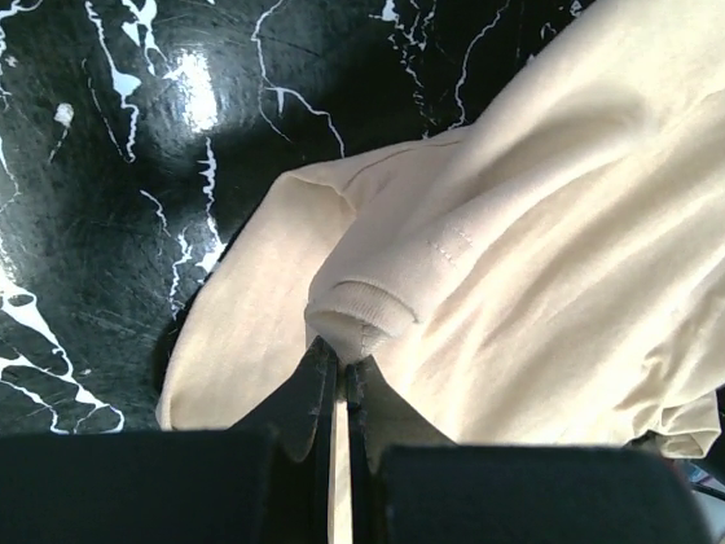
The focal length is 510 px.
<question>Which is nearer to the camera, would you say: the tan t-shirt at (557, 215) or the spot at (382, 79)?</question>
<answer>It's the spot at (382, 79).</answer>
